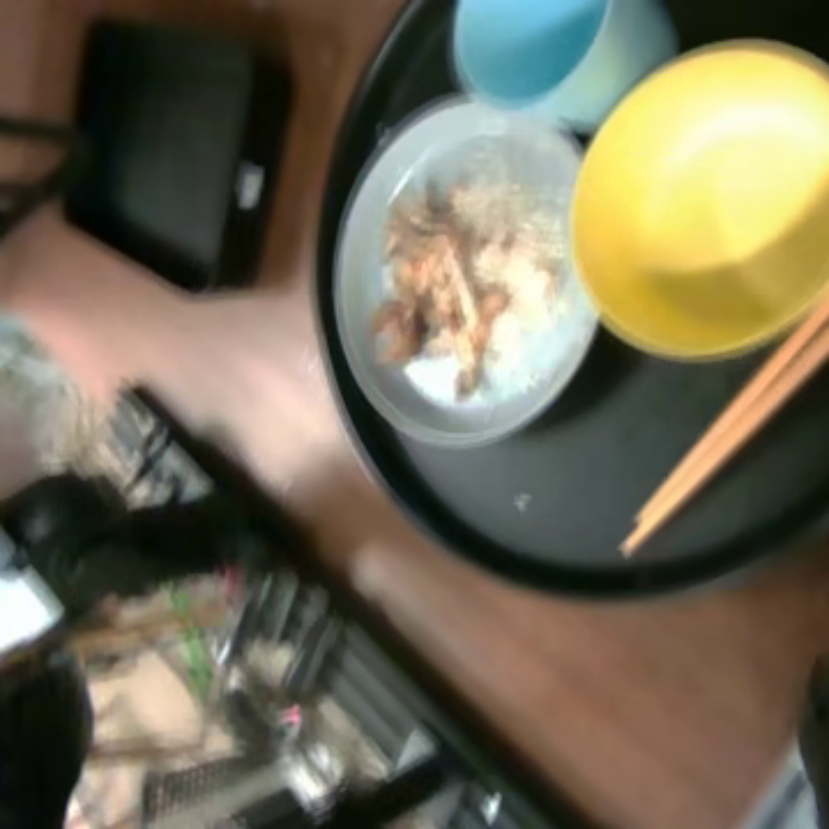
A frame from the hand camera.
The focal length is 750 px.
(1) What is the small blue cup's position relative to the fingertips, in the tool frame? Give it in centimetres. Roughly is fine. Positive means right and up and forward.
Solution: 5, 8, 29
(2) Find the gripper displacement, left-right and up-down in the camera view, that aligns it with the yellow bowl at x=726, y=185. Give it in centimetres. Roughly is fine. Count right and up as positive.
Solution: 12, 3
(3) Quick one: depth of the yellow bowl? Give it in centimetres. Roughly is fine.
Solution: 33
